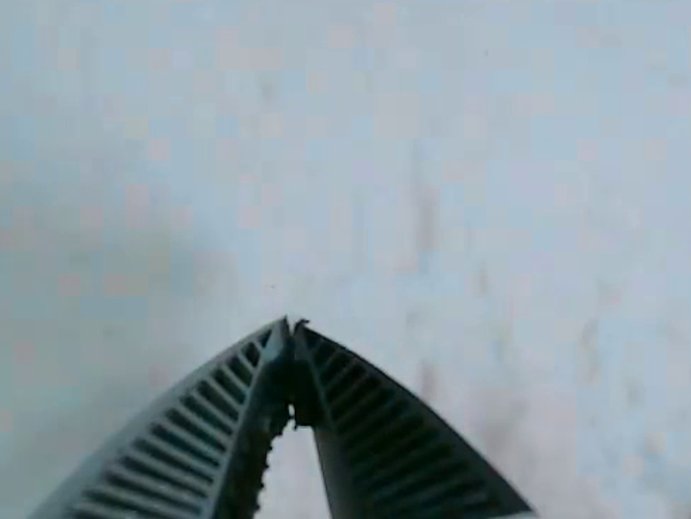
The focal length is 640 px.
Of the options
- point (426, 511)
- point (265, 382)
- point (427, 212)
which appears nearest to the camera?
point (426, 511)

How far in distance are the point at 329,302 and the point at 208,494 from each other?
0.07 meters

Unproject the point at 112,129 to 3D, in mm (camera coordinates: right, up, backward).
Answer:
(-53, 30, -143)

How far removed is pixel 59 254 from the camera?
139mm

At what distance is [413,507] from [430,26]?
4.76 inches

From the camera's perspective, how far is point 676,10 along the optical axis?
18.0 centimetres

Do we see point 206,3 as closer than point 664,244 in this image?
Yes

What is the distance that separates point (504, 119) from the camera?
6.52 inches

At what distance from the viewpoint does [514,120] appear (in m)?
0.17

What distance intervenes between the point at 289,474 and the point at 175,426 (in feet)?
0.19

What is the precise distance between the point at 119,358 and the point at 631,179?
5.42 inches

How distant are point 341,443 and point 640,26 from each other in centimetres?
14.7

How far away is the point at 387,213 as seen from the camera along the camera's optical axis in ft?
0.51

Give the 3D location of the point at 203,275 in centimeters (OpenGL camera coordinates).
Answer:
(-3.3, -0.4, -14.5)

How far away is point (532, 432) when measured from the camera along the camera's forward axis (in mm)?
162

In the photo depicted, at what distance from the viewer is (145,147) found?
0.473 ft

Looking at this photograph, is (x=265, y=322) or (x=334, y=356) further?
(x=265, y=322)

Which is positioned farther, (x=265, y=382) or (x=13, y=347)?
(x=13, y=347)

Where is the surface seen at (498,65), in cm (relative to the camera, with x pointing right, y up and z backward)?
(4.0, 5.1, -16.6)

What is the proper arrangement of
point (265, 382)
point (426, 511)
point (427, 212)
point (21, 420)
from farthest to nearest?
point (427, 212)
point (21, 420)
point (265, 382)
point (426, 511)

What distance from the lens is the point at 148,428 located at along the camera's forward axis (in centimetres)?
9.5

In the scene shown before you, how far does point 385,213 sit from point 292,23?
5.2cm

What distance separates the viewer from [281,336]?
0.401 feet
